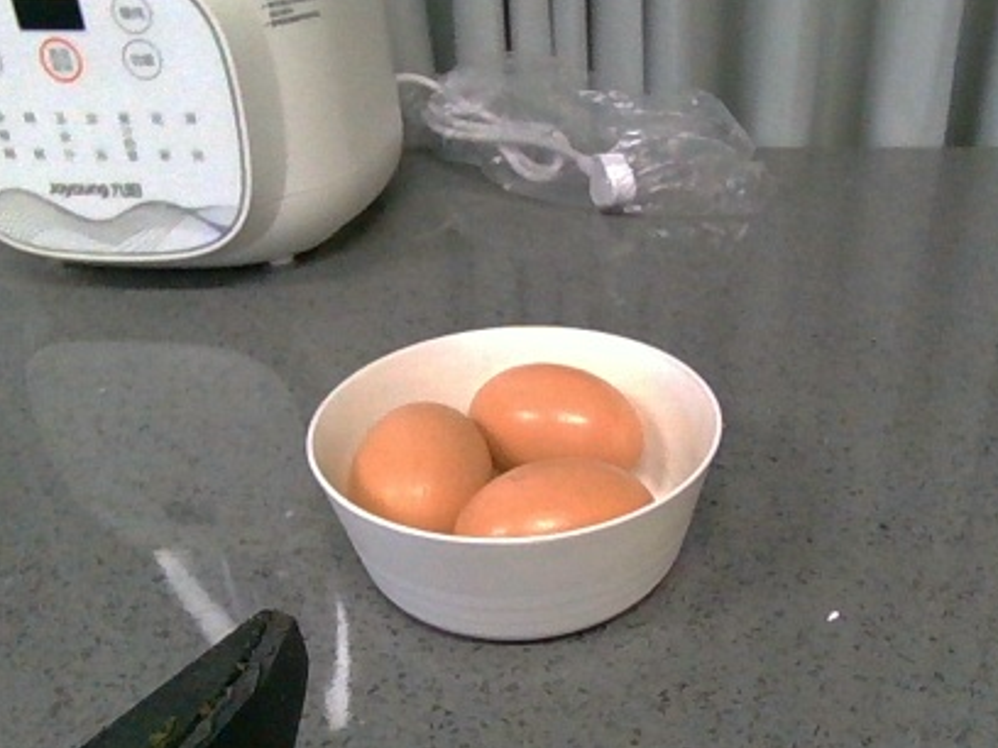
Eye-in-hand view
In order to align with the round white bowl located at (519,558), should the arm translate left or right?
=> Left
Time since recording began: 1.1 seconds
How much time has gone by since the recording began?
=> 1.1 seconds
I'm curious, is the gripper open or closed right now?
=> I can't tell, because only one dark finger tip is in view.
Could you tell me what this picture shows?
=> A white bowl holding three brown eggs sits on a speckled grey countertop, with a cream-coloured kitchen appliance and some clear plastic behind it and a dark gripper tip at the lower left.
